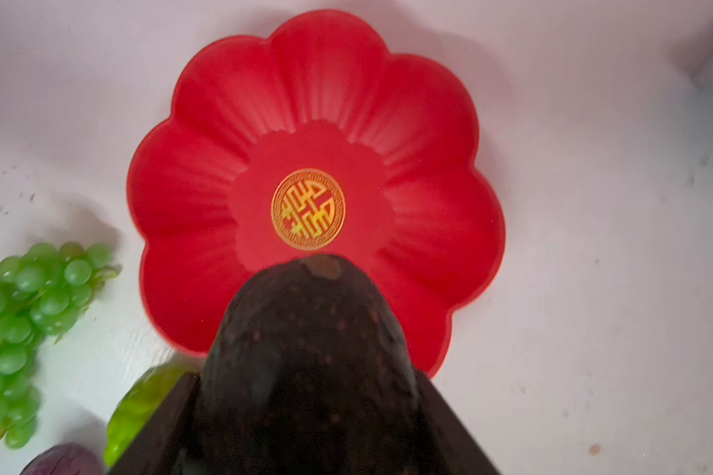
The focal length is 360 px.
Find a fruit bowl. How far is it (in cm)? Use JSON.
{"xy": [309, 88], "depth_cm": 28.6}
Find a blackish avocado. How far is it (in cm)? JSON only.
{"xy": [309, 366], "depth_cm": 6.7}
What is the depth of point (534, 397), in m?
0.259
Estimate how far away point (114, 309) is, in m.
0.310
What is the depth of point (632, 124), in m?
0.265
